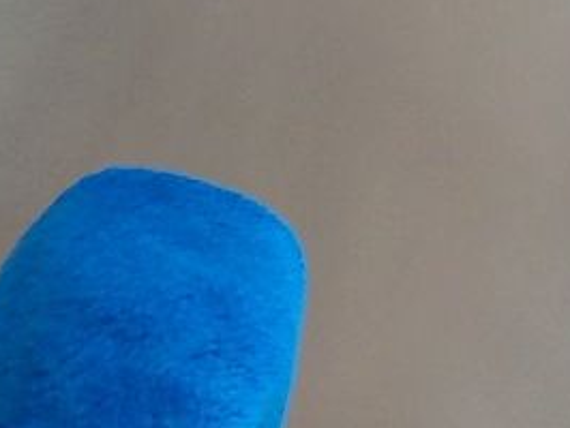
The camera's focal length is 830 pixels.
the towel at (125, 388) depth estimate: 13.4 cm
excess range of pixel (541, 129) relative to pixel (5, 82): 20.7 cm
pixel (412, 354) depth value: 48.5 cm
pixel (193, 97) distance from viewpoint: 43.3 cm
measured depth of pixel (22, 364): 14.1 cm
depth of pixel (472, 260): 52.5 cm
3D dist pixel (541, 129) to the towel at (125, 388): 50.3 cm
